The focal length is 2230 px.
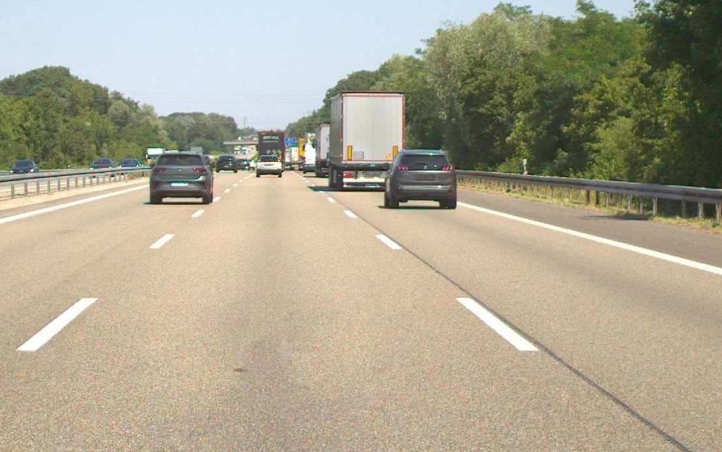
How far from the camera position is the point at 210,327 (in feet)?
62.9

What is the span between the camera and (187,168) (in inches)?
2486

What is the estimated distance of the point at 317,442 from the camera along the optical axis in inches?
457

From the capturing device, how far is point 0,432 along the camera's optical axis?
12.0m

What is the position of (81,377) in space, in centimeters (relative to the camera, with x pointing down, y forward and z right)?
(100, 1482, -185)

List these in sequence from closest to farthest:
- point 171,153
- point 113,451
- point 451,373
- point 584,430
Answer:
1. point 113,451
2. point 584,430
3. point 451,373
4. point 171,153

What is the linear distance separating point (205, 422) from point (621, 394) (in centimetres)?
302

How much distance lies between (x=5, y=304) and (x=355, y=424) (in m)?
9.54

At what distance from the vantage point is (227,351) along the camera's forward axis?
16828 mm

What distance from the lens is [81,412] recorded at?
12.8 metres

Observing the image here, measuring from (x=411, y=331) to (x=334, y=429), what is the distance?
21.9 ft

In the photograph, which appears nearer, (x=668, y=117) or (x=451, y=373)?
(x=451, y=373)

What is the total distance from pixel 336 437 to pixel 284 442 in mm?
331

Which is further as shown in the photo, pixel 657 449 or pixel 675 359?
pixel 675 359

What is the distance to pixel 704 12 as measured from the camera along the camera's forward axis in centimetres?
6038

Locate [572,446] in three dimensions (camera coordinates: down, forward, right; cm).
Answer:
(115, 1180, 111)

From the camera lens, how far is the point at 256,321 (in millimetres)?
19611

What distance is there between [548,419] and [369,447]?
1.54m

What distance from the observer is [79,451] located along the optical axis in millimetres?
11228

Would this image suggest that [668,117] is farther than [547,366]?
Yes

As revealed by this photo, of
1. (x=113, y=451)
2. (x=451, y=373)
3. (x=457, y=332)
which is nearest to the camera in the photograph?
(x=113, y=451)

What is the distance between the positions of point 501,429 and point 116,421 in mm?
2143

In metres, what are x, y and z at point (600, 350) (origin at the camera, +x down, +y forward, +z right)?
(0.94, 17.10, 1.82)
